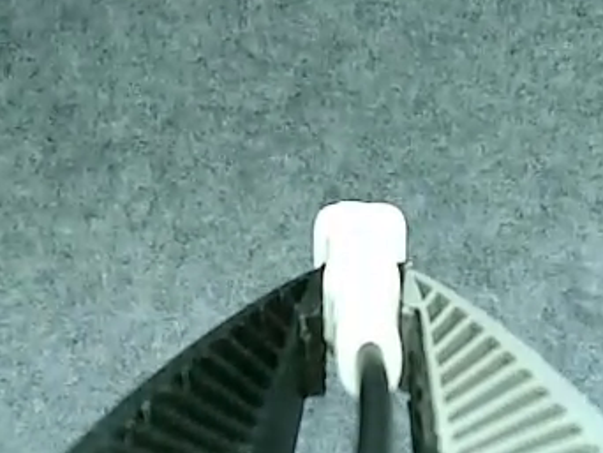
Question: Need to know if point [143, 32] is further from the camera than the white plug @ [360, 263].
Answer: Yes

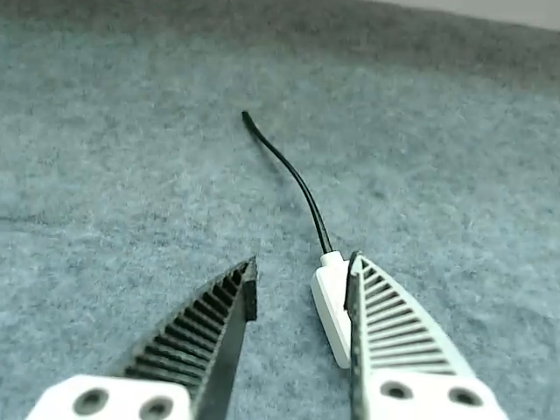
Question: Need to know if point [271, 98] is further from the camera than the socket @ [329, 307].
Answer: Yes

